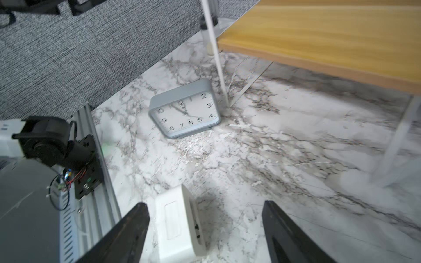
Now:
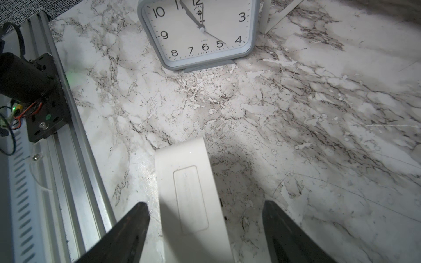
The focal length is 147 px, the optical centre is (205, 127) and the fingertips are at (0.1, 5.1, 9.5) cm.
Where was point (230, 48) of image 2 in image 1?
[206, 120]
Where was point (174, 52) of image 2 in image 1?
[171, 128]
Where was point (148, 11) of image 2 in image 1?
[154, 111]
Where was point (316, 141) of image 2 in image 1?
[264, 179]
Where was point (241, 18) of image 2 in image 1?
[208, 106]
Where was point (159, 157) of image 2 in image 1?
[157, 199]
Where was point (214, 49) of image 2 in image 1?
[197, 122]
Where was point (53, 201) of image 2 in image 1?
[90, 243]
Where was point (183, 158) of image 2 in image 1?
[170, 197]
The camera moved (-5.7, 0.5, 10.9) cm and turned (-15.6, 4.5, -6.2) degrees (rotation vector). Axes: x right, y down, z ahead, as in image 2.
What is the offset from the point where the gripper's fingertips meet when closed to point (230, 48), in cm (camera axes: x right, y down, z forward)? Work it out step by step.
In image 1: (206, 120)
Lens distortion: small
With the camera's turn undone = (206, 120) rotated by (15.6, -4.5, 6.2) degrees = (197, 78)
Shift in x = 197 - 230 = -33 px
Pixels from centre = 197 - 205 = -8 px
Depth = (focal length * move right - pixels from centre * move ahead) / shift = (147 * (-5.7) - (-8) * 10.9) / (-33) = (-837.9 - (-87.2)) / (-33) = -750.7 / (-33) = 22.7 cm
Right of the camera: about 3.9 cm
Down from the camera: about -11.4 cm
Offset = (right, down, depth) - fingertips = (3.9, -11.4, 22.7) - (0.1, 5.1, 9.5) = (3.8, -16.5, 13.2) cm
If I closed now, would that point be between the fingertips? no
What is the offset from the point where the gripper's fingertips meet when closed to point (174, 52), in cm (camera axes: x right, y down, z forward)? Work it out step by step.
In image 1: (171, 128)
Lens distortion: small, but non-square pixels can throw off triangulation
Depth by eye: about 23.9 cm
Right of the camera: about -5.0 cm
Down from the camera: about -11.3 cm
Offset = (right, down, depth) - fingertips = (-5.0, -11.3, 23.9) - (0.1, 5.1, 9.5) = (-5.1, -16.4, 14.4) cm
If I closed now, would that point be between the fingertips? no
